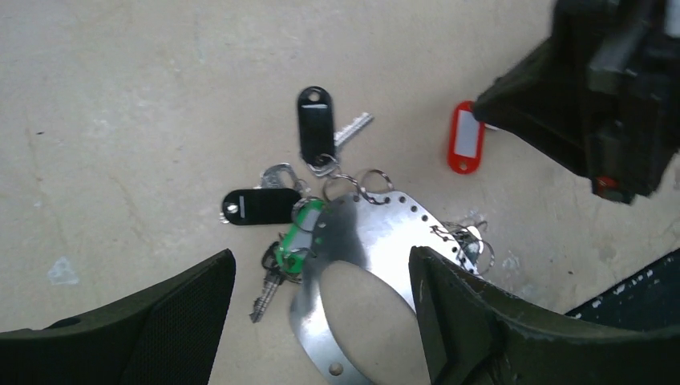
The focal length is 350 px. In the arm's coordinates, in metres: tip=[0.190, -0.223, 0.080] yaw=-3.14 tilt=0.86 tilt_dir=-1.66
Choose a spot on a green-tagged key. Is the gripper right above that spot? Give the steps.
Green-tagged key: pixel (296, 241)
Where the gripper would land: (319, 236)
Error right in the picture ≈ -0.015 m
Error up in the picture ≈ -0.003 m
Picture right, in the arm's axes = (cos(yaw), sin(yaw)) = (cos(-3.14), sin(-3.14)) = (-1.000, -0.002)
Picture up, in the arm's axes = (-sin(yaw), cos(yaw)) = (0.002, -1.000)
Move = error right × picture right + error up × picture up = -0.015 × (-1.000, -0.002) + (-0.003) × (0.002, -1.000) = (0.015, 0.003) m
Goal = tip + move = (0.190, -0.223) + (0.015, 0.003) = (0.205, -0.220) m
Distance to move = √(0.015² + 0.003²) = 0.015 m
Lined up (within 0.02 m)? 0.015 < 0.02, so yes
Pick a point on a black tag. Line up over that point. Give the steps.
Black tag: pixel (253, 206)
Where the gripper would land: (319, 236)
Error right in the picture ≈ -0.040 m
Error up in the picture ≈ 0.018 m
Picture right, in the arm's axes = (cos(yaw), sin(yaw)) = (cos(-3.14), sin(-3.14)) = (-1.000, -0.002)
Picture up, in the arm's axes = (-sin(yaw), cos(yaw)) = (0.002, -1.000)
Move = error right × picture right + error up × picture up = -0.040 × (-1.000, -0.002) + 0.018 × (0.002, -1.000) = (0.040, -0.018) m
Goal = tip + move = (0.190, -0.223) + (0.040, -0.018) = (0.230, -0.241) m
Distance to move = √(0.040² + (-0.018)²) = 0.044 m
Lined up before moving (within 0.02 m)? 0.044 ≥ 0.02, so no
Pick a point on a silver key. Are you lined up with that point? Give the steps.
Silver key: pixel (350, 130)
Where the gripper would land: (319, 236)
Error right in the picture ≈ 0.019 m
Error up in the picture ≈ 0.066 m
Picture right, in the arm's axes = (cos(yaw), sin(yaw)) = (cos(-3.14), sin(-3.14)) = (-1.000, -0.002)
Picture up, in the arm's axes = (-sin(yaw), cos(yaw)) = (0.002, -1.000)
Move = error right × picture right + error up × picture up = 0.019 × (-1.000, -0.002) + 0.066 × (0.002, -1.000) = (-0.019, -0.066) m
Goal = tip + move = (0.190, -0.223) + (-0.019, -0.066) = (0.171, -0.289) m
Distance to move = √((-0.019)² + (-0.066)²) = 0.069 m
Lined up (within 0.02 m)? 0.069 ≥ 0.02, so no
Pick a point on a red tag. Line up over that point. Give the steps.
Red tag: pixel (466, 142)
Where the gripper would land: (319, 236)
Error right in the picture ≈ 0.093 m
Error up in the picture ≈ 0.060 m
Picture right, in the arm's axes = (cos(yaw), sin(yaw)) = (cos(-3.14), sin(-3.14)) = (-1.000, -0.002)
Picture up, in the arm's axes = (-sin(yaw), cos(yaw)) = (0.002, -1.000)
Move = error right × picture right + error up × picture up = 0.093 × (-1.000, -0.002) + 0.060 × (0.002, -1.000) = (-0.093, -0.060) m
Goal = tip + move = (0.190, -0.223) + (-0.093, -0.060) = (0.097, -0.283) m
Distance to move = √((-0.093)² + (-0.060)²) = 0.111 m
Lined up before moving (within 0.02 m)? 0.111 ≥ 0.02, so no
